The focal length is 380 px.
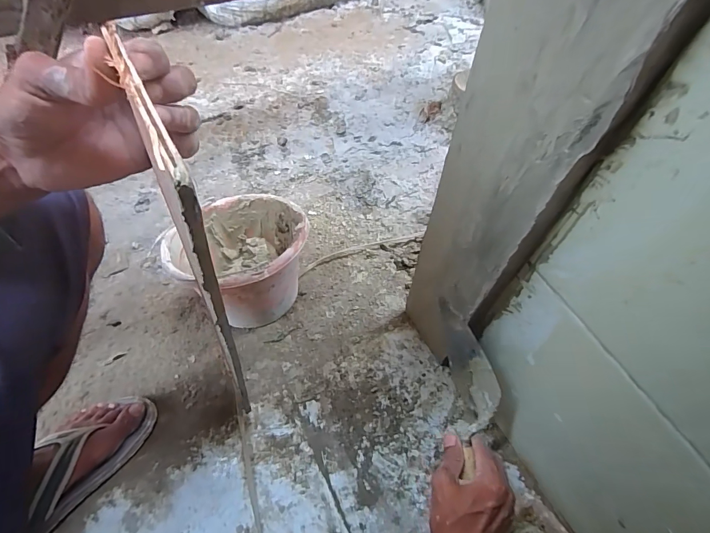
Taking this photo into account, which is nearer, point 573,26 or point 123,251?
point 573,26

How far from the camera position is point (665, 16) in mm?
175

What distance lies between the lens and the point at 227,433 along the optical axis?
56.8cm

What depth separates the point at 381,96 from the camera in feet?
3.57

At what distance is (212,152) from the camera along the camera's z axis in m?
0.98

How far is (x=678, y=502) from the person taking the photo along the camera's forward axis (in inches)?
12.56

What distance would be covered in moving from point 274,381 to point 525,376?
0.37 meters

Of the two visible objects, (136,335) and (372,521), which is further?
(136,335)

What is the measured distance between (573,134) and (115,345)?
30.47 inches

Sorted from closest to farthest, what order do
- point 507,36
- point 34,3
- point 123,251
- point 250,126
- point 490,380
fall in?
1. point 507,36
2. point 34,3
3. point 490,380
4. point 123,251
5. point 250,126

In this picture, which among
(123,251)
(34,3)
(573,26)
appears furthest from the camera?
(123,251)

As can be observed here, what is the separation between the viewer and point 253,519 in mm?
512

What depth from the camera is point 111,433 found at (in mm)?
547

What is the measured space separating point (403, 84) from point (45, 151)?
1026mm

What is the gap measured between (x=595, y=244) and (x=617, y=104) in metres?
0.11

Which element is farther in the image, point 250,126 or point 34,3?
point 250,126

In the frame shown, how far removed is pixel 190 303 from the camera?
75.7 cm

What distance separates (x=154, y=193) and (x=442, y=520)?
89.3 centimetres

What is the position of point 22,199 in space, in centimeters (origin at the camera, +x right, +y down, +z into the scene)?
(-24.5, -4.9, 28.2)

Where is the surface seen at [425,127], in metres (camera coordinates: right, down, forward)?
(0.187, -0.369, 1.015)

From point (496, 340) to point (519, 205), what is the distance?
0.22 metres

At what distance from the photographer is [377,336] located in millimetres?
653

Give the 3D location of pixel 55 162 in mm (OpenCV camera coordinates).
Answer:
(-203, -70, 259)
